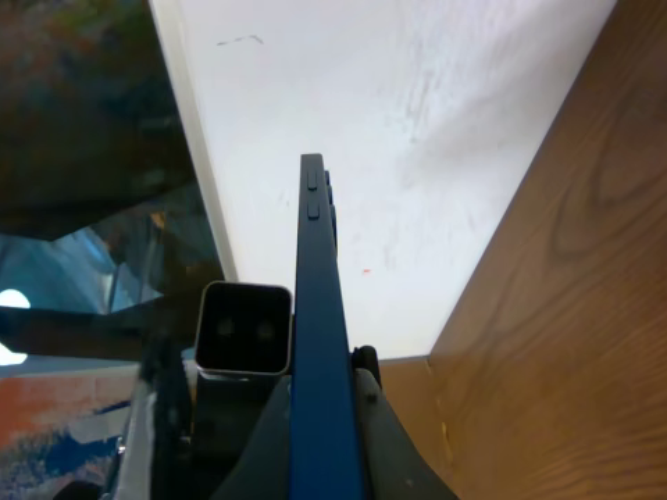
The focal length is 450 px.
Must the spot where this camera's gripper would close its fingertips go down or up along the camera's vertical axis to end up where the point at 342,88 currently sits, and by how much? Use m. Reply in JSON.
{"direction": "up", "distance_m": 0.176}

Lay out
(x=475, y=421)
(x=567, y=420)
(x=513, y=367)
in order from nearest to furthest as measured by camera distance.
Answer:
(x=567, y=420)
(x=513, y=367)
(x=475, y=421)

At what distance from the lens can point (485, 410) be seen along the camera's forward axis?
0.673 metres

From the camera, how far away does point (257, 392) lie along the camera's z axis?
18.9 cm

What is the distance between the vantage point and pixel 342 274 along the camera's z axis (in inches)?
25.50

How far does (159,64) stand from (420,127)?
253 millimetres

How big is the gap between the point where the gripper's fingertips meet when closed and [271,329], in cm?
10.8

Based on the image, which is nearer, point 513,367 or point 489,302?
point 513,367

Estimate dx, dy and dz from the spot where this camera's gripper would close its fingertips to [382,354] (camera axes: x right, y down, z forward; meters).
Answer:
(0.103, 0.177, 0.820)

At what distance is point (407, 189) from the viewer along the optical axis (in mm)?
514

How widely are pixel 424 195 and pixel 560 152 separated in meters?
0.144

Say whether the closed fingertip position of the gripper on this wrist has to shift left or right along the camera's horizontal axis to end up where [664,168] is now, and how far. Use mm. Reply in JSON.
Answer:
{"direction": "right", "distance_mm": 245}

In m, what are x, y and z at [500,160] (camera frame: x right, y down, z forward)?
(0.180, -0.097, 0.491)

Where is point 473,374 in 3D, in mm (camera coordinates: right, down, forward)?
(216, 193, 707)

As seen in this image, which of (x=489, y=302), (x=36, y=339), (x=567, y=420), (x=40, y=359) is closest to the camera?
(x=567, y=420)

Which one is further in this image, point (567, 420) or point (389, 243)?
point (389, 243)

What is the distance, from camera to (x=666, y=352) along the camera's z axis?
1.148ft

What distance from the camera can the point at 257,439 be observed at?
0.073 meters

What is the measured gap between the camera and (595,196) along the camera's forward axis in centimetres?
40.9

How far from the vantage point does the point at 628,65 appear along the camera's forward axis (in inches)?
14.06

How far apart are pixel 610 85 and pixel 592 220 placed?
11.5 centimetres

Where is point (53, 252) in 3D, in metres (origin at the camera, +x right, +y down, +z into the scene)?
(-0.394, 0.003, 0.615)

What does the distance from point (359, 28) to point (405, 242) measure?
0.999ft

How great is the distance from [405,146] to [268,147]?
0.450 feet

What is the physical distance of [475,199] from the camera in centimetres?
53.9

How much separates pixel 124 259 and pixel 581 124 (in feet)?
1.958

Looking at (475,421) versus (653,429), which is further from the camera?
(475,421)
